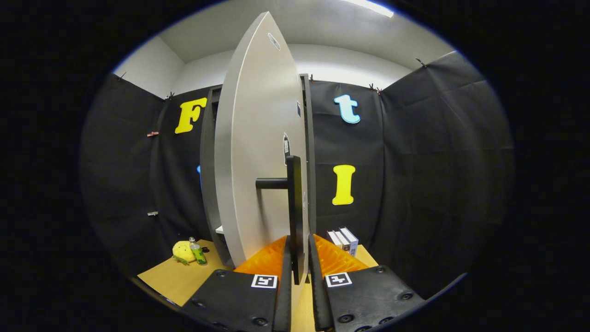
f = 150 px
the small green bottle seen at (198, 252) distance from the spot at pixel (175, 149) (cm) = 76.5
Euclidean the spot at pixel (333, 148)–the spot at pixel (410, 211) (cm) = 65.5
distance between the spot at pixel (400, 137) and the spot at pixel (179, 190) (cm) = 148.6
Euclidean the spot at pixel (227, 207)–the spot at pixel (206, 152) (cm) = 38.3
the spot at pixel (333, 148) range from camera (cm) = 90.3
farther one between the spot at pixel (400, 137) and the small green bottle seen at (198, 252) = spot at pixel (400, 137)
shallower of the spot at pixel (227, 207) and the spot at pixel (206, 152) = spot at pixel (227, 207)
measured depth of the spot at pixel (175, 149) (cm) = 76.3
